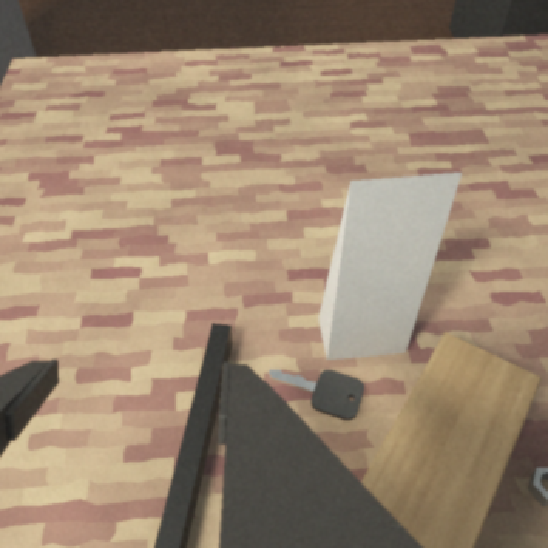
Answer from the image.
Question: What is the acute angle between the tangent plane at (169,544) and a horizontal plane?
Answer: approximately 0 degrees

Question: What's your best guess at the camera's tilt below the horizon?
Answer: approximately 49 degrees

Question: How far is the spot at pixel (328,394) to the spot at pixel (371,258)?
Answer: approximately 9.0 cm

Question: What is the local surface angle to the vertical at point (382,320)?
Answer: approximately 0 degrees

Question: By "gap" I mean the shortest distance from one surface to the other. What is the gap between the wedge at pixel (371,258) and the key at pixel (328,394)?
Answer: approximately 0.9 cm

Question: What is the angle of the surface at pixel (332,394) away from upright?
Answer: approximately 90 degrees

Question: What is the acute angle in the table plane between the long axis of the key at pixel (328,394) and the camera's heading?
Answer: approximately 70 degrees

